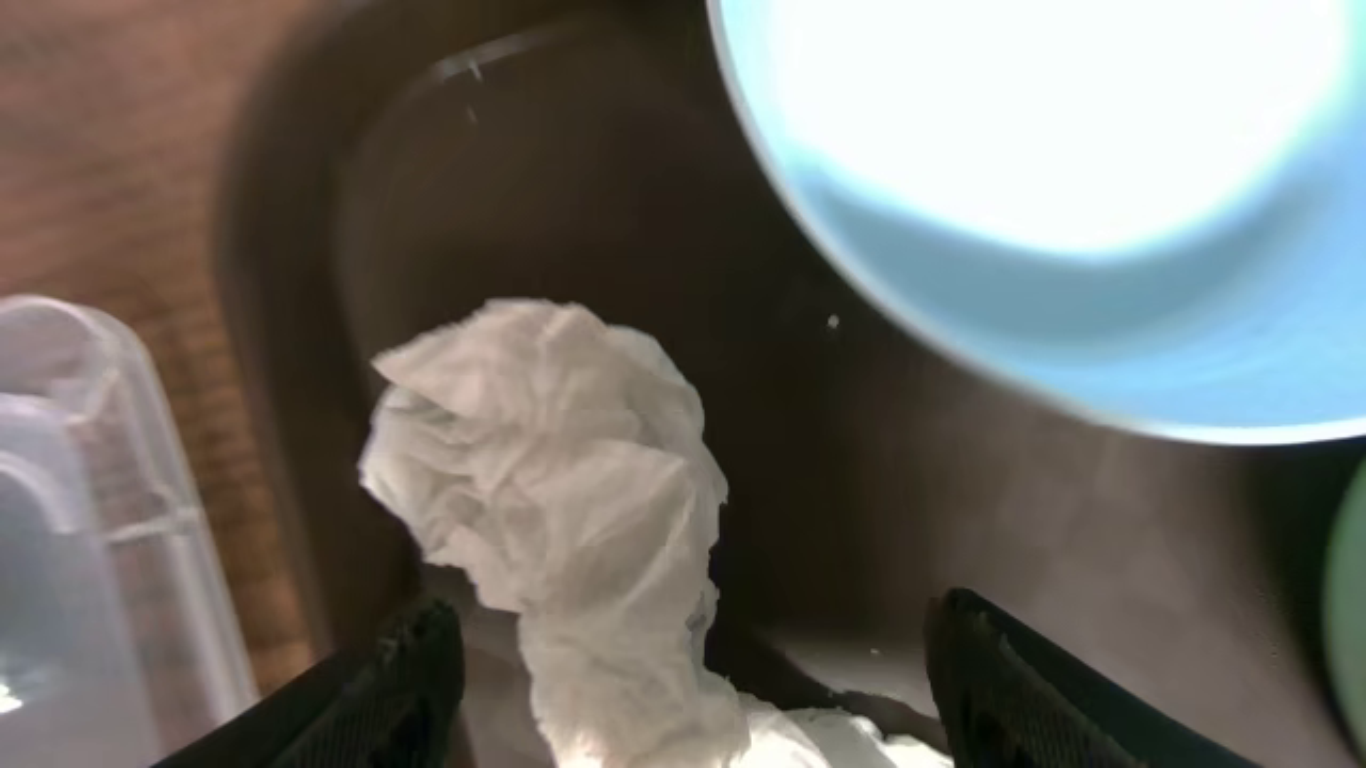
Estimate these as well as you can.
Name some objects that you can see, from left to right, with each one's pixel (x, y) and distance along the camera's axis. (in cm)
clear plastic container: [120, 641]; 12.8 cm
black tray: [402, 167]; 13.3 cm
crumpled white tissue: [556, 457]; 10.0 cm
light blue bowl: [1249, 325]; 10.4 cm

